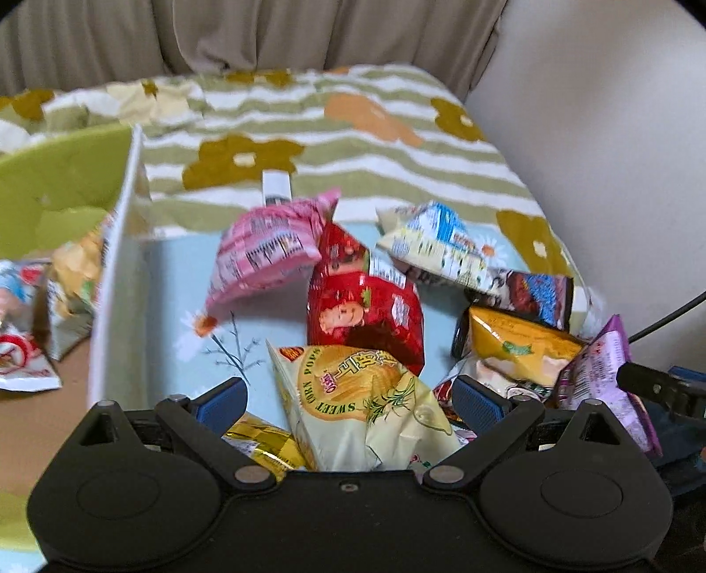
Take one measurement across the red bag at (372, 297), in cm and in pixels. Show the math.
Real size ≈ 7.9 cm
Opposite edges: (310, 280), (421, 312)
Size in pixels = √((421 − 310)² + (312 − 280)²) = 116 px
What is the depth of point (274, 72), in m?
0.851
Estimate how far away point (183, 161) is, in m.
0.574
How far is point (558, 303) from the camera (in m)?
0.251
